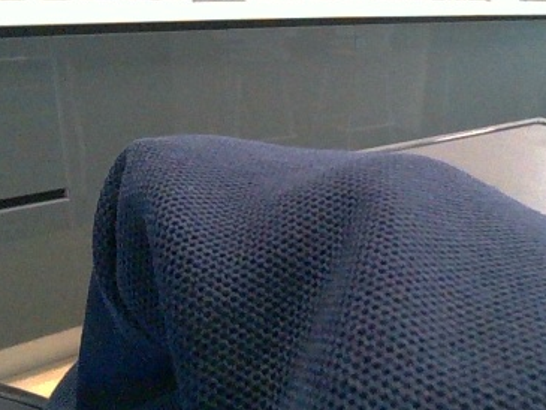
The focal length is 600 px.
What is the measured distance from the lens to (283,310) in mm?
67

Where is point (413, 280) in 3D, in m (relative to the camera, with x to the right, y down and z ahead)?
(0.015, 0.008, 0.064)

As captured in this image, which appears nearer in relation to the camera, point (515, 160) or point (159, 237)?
point (159, 237)

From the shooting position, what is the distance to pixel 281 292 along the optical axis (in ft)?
0.223

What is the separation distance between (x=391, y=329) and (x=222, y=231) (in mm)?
24

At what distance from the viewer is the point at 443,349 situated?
0.061 metres

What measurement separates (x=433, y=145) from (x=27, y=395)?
1.479 ft

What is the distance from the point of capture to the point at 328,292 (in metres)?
0.066

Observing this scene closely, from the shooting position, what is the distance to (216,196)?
0.079m

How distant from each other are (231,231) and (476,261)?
0.029 meters

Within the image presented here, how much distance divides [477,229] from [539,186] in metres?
0.483

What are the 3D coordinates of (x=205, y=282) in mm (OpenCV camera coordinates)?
(-8, 9, 70)

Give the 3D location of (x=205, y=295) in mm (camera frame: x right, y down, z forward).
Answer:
(-8, 11, 70)

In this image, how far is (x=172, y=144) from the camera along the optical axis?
0.090m

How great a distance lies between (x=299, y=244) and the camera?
0.231 feet

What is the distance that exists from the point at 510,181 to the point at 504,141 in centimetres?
15.5

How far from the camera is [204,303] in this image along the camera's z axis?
0.069 metres

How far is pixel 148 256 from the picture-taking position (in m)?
0.079

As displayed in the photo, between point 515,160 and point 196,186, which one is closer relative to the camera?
point 196,186
